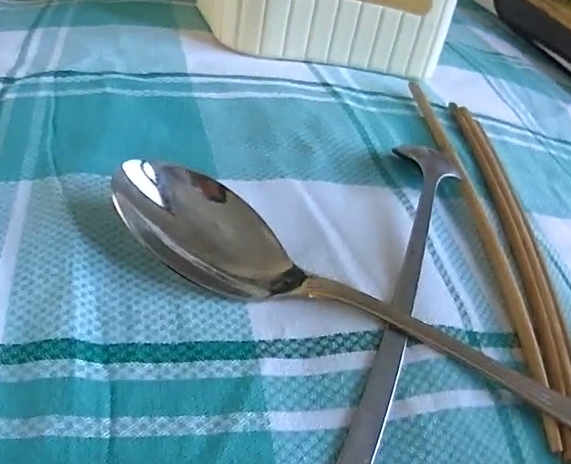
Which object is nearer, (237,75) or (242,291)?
(242,291)

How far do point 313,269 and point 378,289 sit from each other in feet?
0.076

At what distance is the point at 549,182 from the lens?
0.930ft

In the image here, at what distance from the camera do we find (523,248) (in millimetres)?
206

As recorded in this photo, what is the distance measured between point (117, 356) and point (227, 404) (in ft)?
0.106

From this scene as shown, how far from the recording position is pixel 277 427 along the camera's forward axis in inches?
4.73

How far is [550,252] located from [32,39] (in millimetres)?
315

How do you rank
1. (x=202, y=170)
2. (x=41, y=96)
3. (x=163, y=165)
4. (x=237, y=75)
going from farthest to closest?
(x=237, y=75), (x=41, y=96), (x=202, y=170), (x=163, y=165)

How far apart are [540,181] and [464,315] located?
159 millimetres

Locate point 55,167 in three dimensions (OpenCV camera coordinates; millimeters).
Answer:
(-86, -28, 177)

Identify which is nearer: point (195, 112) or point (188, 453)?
point (188, 453)

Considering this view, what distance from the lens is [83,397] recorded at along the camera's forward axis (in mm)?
111

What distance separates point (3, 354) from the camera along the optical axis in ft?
0.374

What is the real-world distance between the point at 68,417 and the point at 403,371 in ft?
0.315

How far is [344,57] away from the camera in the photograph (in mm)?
314

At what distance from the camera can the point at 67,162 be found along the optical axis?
7.13 inches

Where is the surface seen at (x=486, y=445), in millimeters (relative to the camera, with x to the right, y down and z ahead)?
(64, 58, 131)

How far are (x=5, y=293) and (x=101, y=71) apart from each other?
0.521ft

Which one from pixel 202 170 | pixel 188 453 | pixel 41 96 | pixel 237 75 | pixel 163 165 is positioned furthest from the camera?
pixel 237 75

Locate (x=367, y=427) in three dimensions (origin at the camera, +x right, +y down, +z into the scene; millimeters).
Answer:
(24, 50, 126)

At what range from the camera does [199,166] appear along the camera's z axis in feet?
0.640

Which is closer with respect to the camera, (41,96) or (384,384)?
(384,384)

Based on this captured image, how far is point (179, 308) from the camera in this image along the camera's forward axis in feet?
0.460
